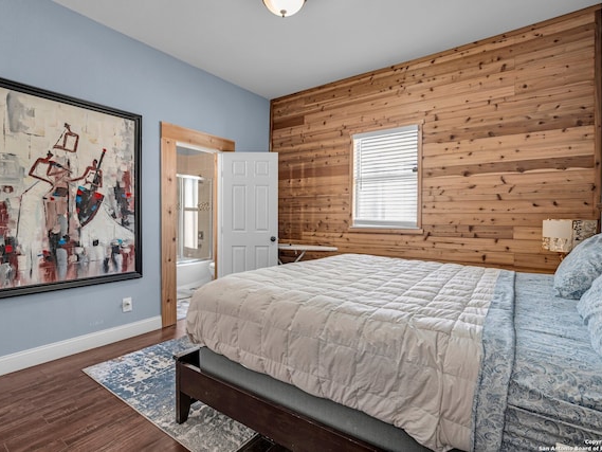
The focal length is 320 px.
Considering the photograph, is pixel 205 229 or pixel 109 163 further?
pixel 205 229

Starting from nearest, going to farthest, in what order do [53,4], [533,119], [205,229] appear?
[53,4] → [533,119] → [205,229]

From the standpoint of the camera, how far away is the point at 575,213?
9.72ft

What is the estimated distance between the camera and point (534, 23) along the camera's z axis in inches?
122

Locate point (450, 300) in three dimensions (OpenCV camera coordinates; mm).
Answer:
(724, 362, 1589)

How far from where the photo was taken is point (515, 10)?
9.50ft

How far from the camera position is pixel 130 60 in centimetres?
318

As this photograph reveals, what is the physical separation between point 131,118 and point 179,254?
3.33m

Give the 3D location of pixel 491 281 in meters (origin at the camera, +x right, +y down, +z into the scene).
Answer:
(1.20, 0.35, 2.07)

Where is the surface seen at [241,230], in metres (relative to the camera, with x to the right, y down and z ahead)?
(-0.82, 0.06, 4.35)

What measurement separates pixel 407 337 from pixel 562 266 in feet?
4.69

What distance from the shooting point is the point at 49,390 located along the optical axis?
2173mm

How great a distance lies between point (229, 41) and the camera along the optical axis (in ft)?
10.8

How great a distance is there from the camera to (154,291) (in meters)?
3.44

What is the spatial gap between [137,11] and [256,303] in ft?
9.26

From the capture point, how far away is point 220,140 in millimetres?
4171

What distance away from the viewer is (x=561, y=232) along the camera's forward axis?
2.60m

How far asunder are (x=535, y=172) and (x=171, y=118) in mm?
3774

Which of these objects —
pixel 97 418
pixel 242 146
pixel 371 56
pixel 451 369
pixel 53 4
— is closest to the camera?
pixel 451 369

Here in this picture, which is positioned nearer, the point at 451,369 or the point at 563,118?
the point at 451,369

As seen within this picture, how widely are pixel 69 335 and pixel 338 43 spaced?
3814 millimetres

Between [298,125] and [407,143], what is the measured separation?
1.65 metres
